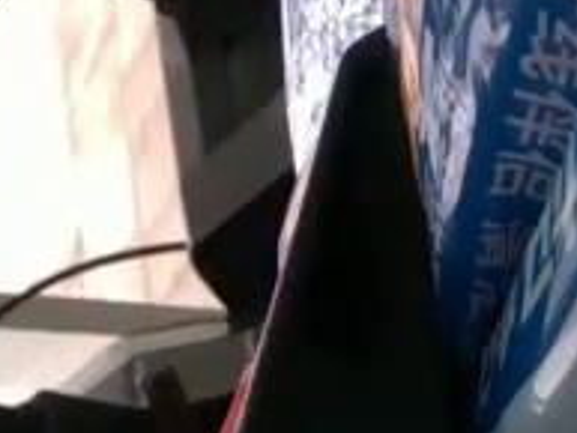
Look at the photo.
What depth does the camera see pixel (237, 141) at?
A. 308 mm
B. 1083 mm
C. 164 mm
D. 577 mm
D

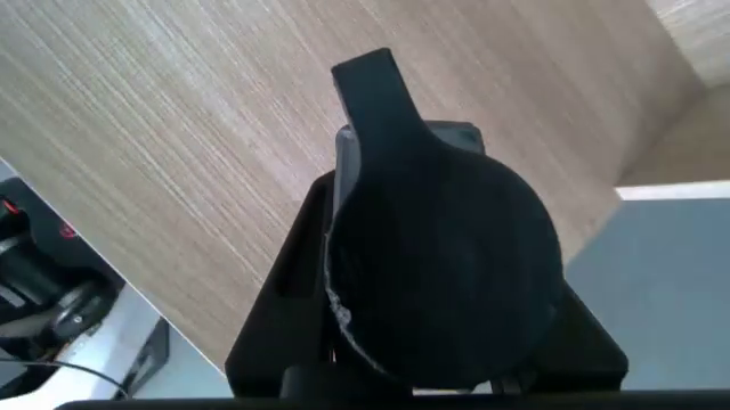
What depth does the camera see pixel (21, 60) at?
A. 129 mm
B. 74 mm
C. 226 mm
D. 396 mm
C

